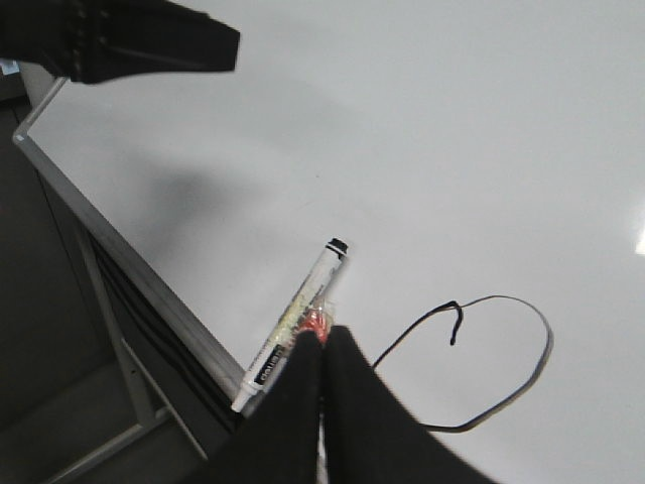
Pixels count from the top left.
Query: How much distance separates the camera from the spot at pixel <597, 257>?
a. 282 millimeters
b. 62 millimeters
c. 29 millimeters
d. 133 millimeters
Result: a
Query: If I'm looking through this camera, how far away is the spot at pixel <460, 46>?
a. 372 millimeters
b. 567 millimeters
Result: a
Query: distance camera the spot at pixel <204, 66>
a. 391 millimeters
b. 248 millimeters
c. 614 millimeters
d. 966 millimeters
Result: b
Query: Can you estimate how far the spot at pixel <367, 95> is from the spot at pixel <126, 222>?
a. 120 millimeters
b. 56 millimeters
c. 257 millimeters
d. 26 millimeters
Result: c
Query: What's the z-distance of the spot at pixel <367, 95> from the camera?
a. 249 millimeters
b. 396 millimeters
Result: b
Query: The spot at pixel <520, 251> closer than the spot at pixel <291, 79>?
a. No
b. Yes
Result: b
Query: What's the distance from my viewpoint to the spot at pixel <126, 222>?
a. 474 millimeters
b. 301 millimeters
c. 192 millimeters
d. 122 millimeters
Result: a
